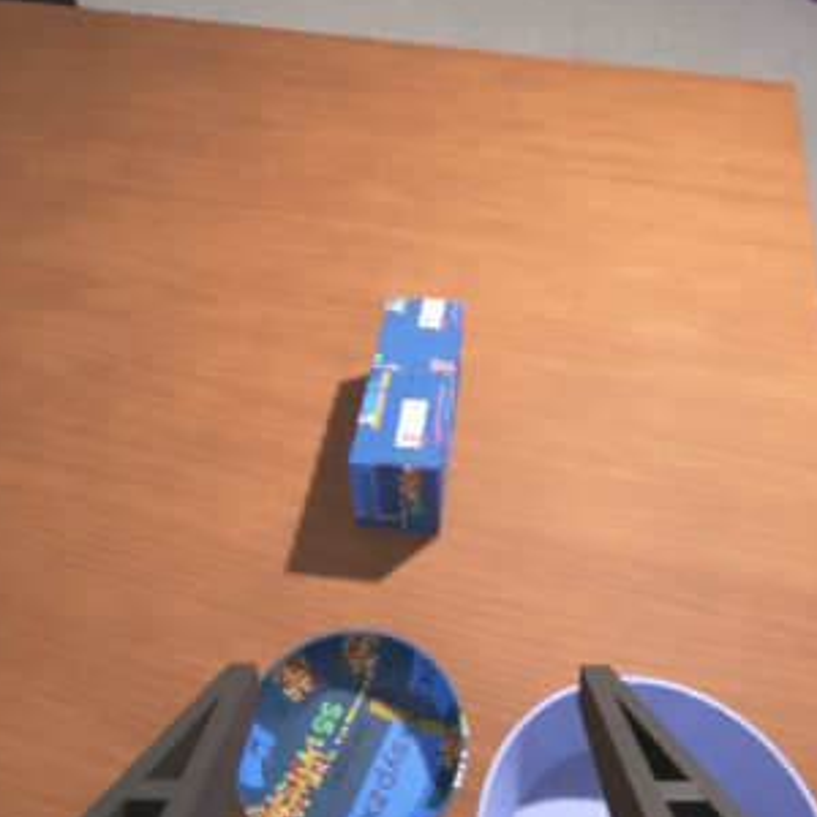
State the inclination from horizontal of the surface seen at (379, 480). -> 90°.
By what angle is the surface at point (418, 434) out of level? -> 0°.
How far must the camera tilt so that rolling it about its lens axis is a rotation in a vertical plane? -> 47°.
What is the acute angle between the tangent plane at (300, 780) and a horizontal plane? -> 0°.
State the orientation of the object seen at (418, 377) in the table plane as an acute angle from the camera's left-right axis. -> 82°.
